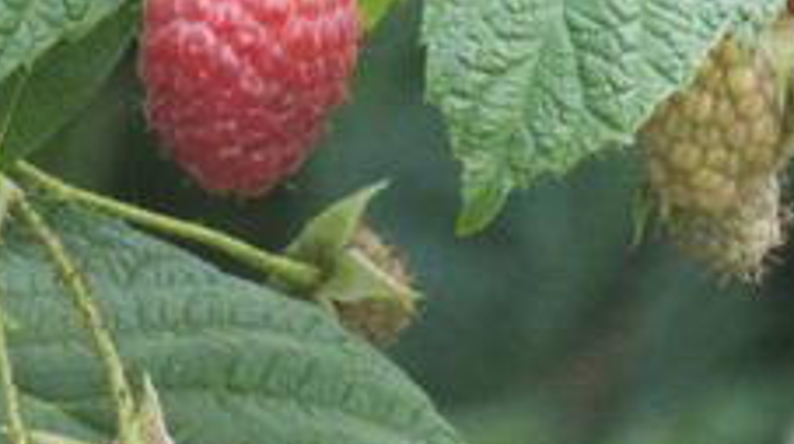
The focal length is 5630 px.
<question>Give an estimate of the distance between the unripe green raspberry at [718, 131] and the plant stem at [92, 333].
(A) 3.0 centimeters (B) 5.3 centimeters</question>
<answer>B</answer>
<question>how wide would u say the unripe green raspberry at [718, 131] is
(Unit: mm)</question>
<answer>14 millimeters.</answer>
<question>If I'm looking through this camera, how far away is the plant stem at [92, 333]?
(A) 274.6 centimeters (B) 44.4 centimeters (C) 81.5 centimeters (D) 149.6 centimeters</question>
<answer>B</answer>
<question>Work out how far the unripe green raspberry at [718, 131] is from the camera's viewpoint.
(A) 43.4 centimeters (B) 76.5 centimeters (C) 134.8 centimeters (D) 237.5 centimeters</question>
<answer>A</answer>
